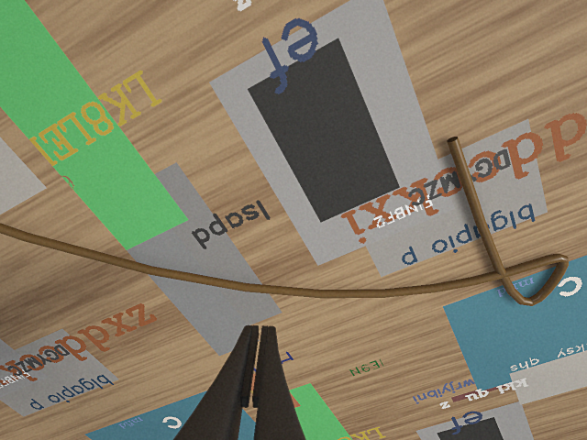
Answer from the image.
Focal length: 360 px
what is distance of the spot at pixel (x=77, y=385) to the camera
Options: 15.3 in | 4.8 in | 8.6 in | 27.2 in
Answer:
8.6 in
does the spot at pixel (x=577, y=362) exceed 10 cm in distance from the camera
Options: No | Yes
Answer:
Yes
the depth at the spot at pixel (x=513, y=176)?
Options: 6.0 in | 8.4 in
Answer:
6.0 in
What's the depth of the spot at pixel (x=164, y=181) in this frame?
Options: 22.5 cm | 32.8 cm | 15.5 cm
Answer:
15.5 cm
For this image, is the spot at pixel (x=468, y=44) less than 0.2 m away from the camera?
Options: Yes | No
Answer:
Yes
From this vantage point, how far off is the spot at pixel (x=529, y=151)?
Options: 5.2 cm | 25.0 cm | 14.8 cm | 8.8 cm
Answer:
14.8 cm
